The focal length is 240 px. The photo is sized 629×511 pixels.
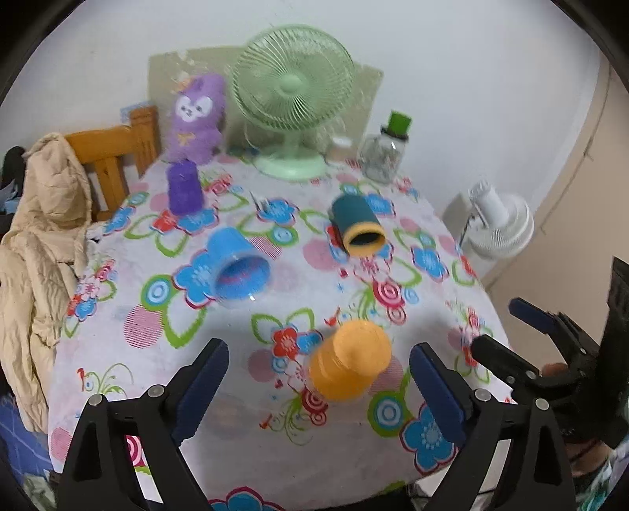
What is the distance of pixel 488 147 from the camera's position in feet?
2.089

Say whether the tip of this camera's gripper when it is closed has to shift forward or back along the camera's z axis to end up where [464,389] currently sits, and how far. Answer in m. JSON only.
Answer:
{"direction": "back", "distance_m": 0.060}

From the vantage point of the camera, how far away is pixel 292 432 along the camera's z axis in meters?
0.201

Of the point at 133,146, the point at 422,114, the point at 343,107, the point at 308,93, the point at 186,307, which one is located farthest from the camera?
the point at 422,114

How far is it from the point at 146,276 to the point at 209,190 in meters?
0.225

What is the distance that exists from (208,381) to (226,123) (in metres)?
0.630

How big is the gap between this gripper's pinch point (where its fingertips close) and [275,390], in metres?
0.136

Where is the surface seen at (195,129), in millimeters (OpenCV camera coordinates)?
(-269, -322, 416)

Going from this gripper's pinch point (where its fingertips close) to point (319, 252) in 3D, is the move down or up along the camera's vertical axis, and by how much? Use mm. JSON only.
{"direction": "up", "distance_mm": 68}

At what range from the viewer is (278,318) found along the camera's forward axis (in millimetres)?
283

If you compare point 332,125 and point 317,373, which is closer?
point 317,373

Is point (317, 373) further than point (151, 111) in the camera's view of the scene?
No

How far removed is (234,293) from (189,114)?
17.02 inches

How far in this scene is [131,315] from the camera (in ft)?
0.769

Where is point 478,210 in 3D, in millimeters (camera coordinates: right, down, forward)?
(551, -218, 672)

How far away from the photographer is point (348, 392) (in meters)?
0.205

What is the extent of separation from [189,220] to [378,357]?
352 mm

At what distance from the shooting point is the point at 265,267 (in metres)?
0.283

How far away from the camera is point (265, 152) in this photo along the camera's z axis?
519 millimetres

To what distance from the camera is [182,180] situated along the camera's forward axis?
0.312 meters

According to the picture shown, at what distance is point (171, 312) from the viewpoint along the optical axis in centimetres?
25.4

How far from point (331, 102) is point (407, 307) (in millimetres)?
368

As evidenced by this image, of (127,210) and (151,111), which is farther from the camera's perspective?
(151,111)

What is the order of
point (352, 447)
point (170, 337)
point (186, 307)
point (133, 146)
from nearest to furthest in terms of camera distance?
point (352, 447) < point (170, 337) < point (186, 307) < point (133, 146)

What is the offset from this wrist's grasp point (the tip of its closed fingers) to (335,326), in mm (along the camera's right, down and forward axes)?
(23, 30, 160)

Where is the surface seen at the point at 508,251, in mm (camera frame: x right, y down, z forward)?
(641, -76, 618)

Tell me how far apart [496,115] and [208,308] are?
1.001 meters
